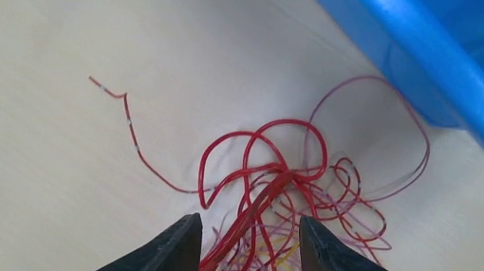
Would you say the blue plastic bin seen at <462, 25> is less than 6 cm from the gripper's fingertips?
=> no
